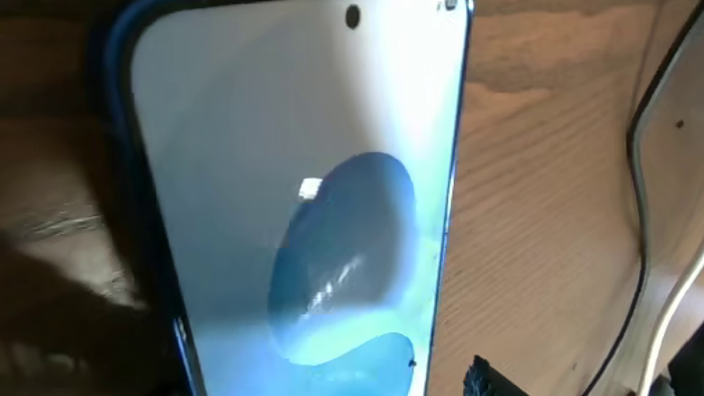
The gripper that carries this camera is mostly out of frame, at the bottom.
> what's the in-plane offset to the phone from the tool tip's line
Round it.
Left: 1 cm, then up: 6 cm.
